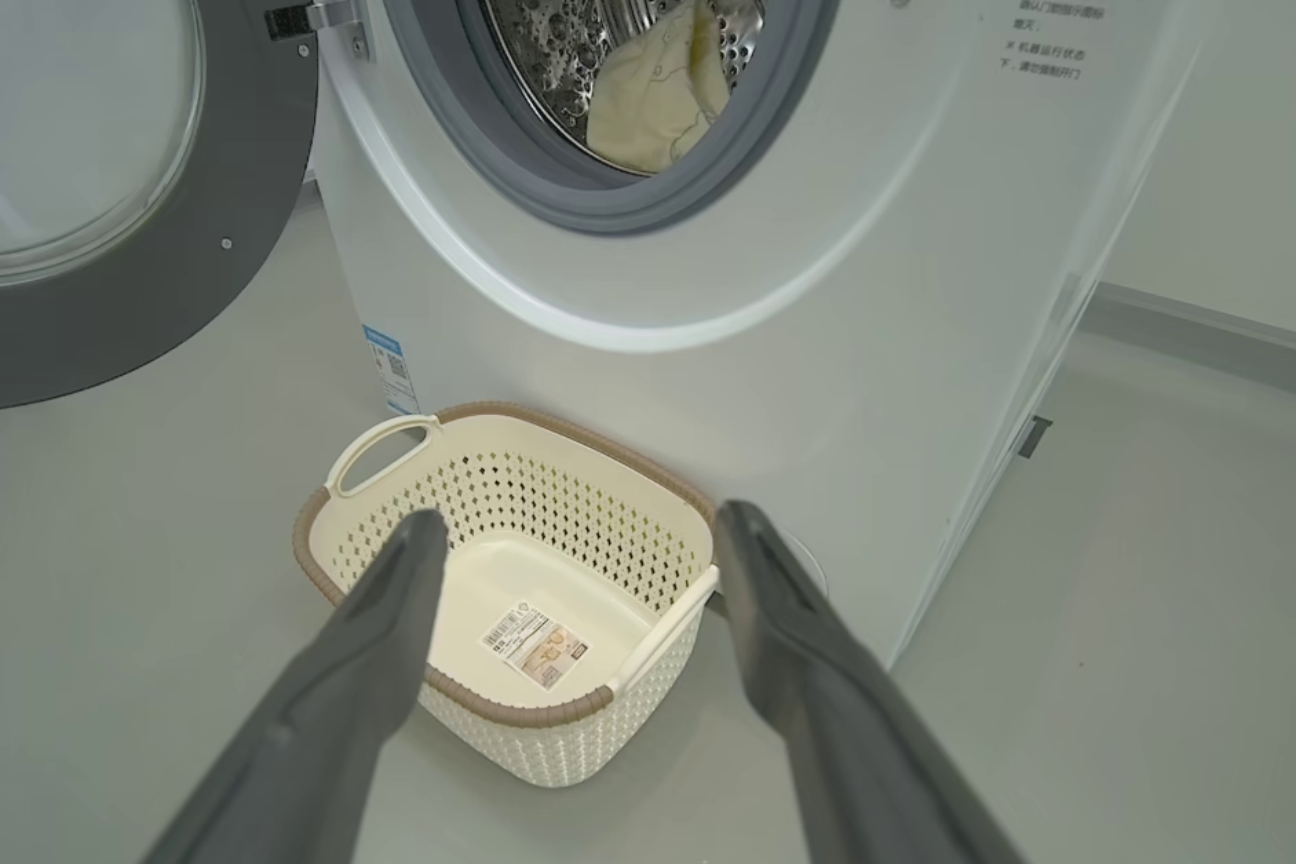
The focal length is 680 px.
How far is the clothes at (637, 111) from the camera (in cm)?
50.8
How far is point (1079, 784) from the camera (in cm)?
45.8
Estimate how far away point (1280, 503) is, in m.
0.65
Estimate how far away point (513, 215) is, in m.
0.50
